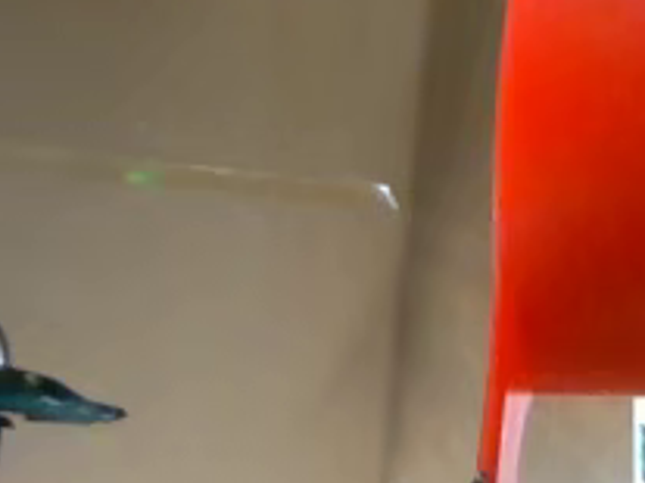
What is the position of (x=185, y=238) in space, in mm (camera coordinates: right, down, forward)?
(-142, -5, 1141)

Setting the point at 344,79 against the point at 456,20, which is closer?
the point at 456,20

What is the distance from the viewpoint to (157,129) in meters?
1.12

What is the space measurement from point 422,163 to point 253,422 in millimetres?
348

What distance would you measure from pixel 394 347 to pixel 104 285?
1.045 ft

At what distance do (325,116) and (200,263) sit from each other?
8.23 inches

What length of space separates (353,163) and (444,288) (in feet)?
0.91

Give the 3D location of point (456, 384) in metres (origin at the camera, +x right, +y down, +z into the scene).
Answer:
(0.112, 0.118, 0.836)

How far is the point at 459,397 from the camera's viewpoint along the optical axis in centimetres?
82.0

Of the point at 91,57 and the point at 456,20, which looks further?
the point at 91,57

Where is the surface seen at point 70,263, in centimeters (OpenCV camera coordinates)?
(-25.9, 2.1, 113.6)

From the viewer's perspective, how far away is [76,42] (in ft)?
3.64

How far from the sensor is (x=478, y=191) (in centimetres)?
81.5

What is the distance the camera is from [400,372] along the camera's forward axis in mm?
1093

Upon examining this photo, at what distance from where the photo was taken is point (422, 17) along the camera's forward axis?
3.701 feet

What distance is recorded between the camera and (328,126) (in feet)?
3.73

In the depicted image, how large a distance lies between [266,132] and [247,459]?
1.195 feet

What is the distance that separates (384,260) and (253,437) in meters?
0.24

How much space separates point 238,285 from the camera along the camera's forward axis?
115.1 centimetres

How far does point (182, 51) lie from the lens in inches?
43.99
